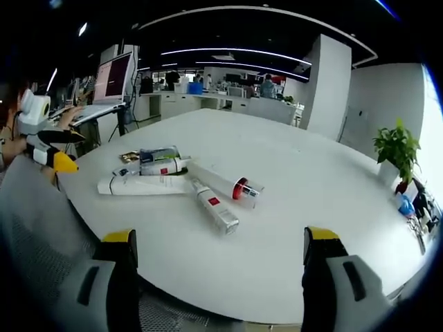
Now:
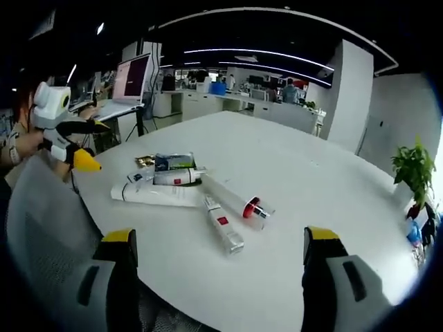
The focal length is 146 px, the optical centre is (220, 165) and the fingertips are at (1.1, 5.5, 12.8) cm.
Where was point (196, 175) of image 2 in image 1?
[182, 163]
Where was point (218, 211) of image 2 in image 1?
[207, 193]
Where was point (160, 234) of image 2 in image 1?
[152, 222]
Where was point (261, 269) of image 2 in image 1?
[259, 246]
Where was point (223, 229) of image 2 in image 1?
[215, 209]
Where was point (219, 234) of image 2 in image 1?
[211, 215]
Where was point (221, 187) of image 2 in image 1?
[207, 172]
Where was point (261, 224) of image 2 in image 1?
[252, 203]
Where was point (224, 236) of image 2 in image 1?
[216, 216]
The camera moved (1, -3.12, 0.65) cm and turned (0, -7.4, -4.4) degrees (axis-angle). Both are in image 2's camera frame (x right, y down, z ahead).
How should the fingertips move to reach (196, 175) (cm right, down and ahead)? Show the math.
Match in image 1: (182, 163)
Lens distortion: small
Without the rotation = (182, 163) rotated by (0, 7.4, 4.4) degrees = (202, 161)
Shift in y = 161 - 175 = -14 px
Pixels from centre = 161 - 165 = -4 px
Depth = (focal length * move down - pixels from centre * move ahead) / shift = (146 * (-3.12) - (-4) * 0.65) / (-14) = (-455.52 - (-2.6)) / (-14) = -452.92 / (-14) = 32.4 cm
Right of the camera = (x - centre x) * depth / focal length = (196 - 220) * 32.4 / 146 = -5.3 cm
Down from the camera = (y - centre y) * depth / focal length = (175 - 165) * 32.4 / 146 = 2.2 cm
From the fingertips = (right, down, depth) - fingertips = (-5.3, 2.2, 32.4) - (1.1, 5.5, 12.8) = (-6.4, -3.3, 19.6) cm
Between the fingers? no
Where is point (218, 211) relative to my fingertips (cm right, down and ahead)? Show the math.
Match in image 1: (207, 193)
Lens distortion: too large to triangulate
Depth by eye ~ 23.9 cm
Right of the camera ~ -0.3 cm
Down from the camera ~ 7.8 cm
From the fingertips = (right, down, depth) - fingertips = (-0.3, 7.8, 23.9) - (1.1, 5.5, 12.8) = (-1.4, 2.3, 11.1) cm
Between the fingers? no
